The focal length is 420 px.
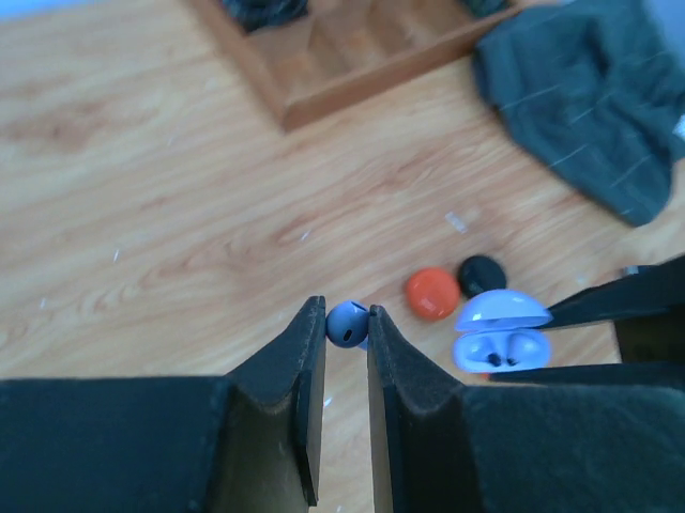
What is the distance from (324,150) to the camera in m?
0.436

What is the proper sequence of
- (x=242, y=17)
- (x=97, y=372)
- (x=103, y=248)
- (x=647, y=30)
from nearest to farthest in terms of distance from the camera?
(x=97, y=372), (x=103, y=248), (x=242, y=17), (x=647, y=30)

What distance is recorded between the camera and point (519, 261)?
429 millimetres

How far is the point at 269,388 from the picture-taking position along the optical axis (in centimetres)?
7.5

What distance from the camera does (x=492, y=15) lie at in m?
0.496

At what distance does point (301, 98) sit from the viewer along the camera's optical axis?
394 millimetres

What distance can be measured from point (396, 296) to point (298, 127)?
8.00 inches

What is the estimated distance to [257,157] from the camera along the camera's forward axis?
41.8 cm

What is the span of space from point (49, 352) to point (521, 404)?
0.383 m

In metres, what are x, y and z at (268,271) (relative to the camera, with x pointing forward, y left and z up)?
(0.376, 0.073, -0.011)

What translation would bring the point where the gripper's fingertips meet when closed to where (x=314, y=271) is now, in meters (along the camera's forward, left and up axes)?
(0.235, 0.031, 0.008)

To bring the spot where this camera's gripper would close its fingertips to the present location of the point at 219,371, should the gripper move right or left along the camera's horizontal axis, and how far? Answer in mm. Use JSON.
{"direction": "left", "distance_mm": 104}

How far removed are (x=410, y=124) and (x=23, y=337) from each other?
414 mm

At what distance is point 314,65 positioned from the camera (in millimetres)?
470

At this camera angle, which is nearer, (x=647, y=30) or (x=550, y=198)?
(x=550, y=198)

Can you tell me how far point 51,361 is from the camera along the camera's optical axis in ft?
1.044

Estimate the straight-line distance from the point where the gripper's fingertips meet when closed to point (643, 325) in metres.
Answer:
0.174

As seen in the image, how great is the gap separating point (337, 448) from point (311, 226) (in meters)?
0.197

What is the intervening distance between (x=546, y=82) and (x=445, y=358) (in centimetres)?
32.0

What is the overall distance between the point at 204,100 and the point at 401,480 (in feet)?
1.475

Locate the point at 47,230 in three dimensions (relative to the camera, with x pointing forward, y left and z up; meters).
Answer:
(0.354, 0.259, 0.026)

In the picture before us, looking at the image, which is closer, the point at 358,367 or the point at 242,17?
the point at 358,367

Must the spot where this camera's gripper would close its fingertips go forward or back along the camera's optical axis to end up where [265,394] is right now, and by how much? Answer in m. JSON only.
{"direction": "back", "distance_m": 0.079}

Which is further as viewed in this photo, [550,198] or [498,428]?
[550,198]

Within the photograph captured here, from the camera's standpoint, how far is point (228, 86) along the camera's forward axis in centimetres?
44.5

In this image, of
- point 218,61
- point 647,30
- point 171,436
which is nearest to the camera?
point 171,436

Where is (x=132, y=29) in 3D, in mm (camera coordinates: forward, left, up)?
(449, 236, 252)
